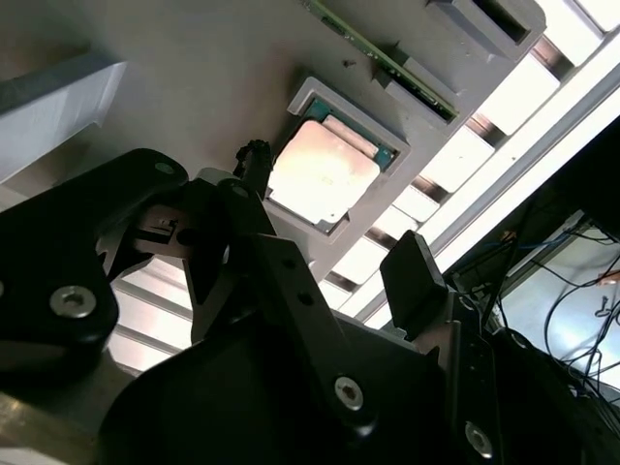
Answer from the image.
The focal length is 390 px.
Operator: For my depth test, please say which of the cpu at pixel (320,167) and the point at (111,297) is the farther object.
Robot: cpu at pixel (320,167)
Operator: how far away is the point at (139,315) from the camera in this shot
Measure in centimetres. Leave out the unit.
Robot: 25.6
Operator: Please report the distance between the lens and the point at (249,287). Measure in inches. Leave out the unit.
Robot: 3.6
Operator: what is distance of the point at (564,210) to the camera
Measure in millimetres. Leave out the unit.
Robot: 1050
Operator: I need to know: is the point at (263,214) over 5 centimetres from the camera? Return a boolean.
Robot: true
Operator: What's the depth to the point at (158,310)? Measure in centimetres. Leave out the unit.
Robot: 25.4
